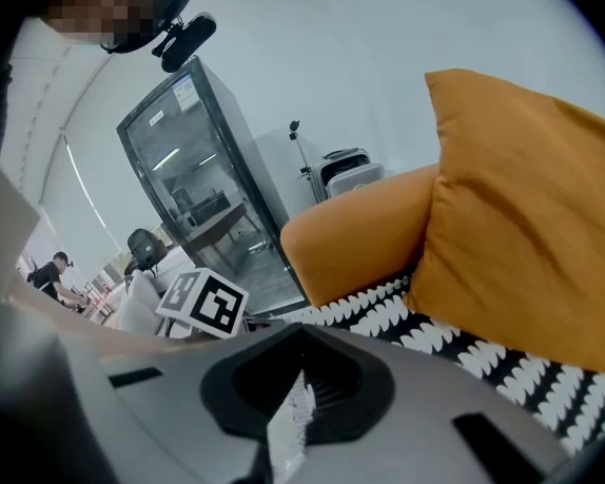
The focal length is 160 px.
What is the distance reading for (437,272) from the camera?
16.0 centimetres

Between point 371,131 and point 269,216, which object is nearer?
point 269,216

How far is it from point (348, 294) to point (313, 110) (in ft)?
3.408

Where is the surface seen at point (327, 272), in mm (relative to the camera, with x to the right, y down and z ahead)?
(39, 48, 246)

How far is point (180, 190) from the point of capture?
19.15 inches

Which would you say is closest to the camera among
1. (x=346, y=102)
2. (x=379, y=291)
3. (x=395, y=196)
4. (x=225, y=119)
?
(x=395, y=196)

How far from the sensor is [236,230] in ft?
1.943

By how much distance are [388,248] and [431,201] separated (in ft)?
0.314

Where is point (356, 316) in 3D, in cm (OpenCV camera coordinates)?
(8.9, 12.3, 23.9)

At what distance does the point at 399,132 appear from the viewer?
68.1 centimetres

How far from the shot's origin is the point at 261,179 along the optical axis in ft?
1.934

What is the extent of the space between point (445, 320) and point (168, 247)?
193.6 cm

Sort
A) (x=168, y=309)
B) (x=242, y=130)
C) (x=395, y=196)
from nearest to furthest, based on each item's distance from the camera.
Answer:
(x=168, y=309), (x=395, y=196), (x=242, y=130)

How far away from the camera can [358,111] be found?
78.8 cm

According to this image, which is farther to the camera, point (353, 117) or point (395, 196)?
point (353, 117)

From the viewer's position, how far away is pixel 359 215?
8.22 inches

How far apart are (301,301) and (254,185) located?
53.9 centimetres

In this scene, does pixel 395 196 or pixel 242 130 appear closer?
pixel 395 196

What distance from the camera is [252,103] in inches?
30.66

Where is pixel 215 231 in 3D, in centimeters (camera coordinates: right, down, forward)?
(-34.4, -4.3, 59.0)

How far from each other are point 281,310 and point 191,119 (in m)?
0.847

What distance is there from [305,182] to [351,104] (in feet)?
1.900

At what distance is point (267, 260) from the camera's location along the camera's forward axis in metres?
0.663
